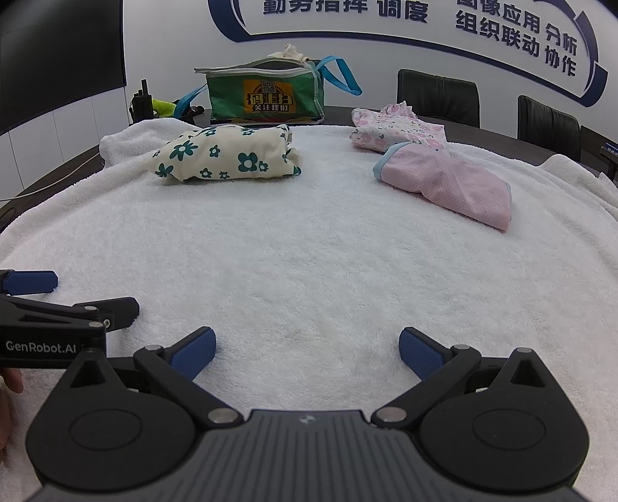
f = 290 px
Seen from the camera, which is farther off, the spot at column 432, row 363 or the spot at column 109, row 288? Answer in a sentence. The spot at column 109, row 288, it's more distant.
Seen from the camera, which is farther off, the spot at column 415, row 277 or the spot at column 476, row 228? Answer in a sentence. The spot at column 476, row 228, it's more distant.
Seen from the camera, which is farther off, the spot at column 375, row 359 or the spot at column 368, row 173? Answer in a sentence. The spot at column 368, row 173, it's more distant.
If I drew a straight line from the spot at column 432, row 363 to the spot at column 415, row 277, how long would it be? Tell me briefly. Around 0.097m, point to point.
